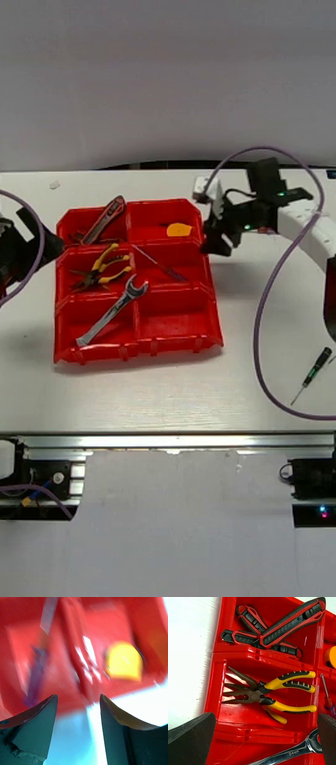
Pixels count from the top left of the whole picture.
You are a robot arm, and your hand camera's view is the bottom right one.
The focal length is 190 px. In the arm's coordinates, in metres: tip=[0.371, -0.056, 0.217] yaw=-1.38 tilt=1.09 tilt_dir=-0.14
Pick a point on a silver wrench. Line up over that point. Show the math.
Silver wrench: pixel (271, 760)
Where the gripper would land: (206, 717)
Gap right in the image ≈ 0.094 m
Gap up in the image ≈ -0.072 m
Image right, in the arm's axes = (cos(yaw), sin(yaw)) = (cos(-1.38), sin(-1.38)) = (0.190, -0.982)
Image up, in the arm's axes = (-sin(yaw), cos(yaw)) = (0.982, 0.190)
Move = gap right × image right + gap up × image up = 0.094 × (0.190, -0.982) + (-0.072) × (0.982, 0.190) = (-0.053, -0.106) m
Goal = tip + move = (0.371, -0.056) + (-0.053, -0.106) = (0.318, -0.162) m
Length of the move = √((-0.053)² + (-0.106)²) = 0.119 m
Lined up before moving (within 0.02 m)? 0.119 ≥ 0.02, so no
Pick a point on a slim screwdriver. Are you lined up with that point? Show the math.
Slim screwdriver: pixel (328, 702)
Where the gripper would land: (206, 717)
Gap right in the image ≈ 0.226 m
Gap up in the image ≈ 0.032 m
Image right, in the arm's axes = (cos(yaw), sin(yaw)) = (cos(-1.38), sin(-1.38)) = (0.190, -0.982)
Image up, in the arm's axes = (-sin(yaw), cos(yaw)) = (0.982, 0.190)
Move = gap right × image right + gap up × image up = 0.226 × (0.190, -0.982) + 0.032 × (0.982, 0.190) = (0.074, -0.216) m
Goal = tip + move = (0.371, -0.056) + (0.074, -0.216) = (0.445, -0.272) m
Length of the move = √(0.074² + (-0.216)²) = 0.228 m
Lined up (within 0.02 m)? 0.228 ≥ 0.02, so no
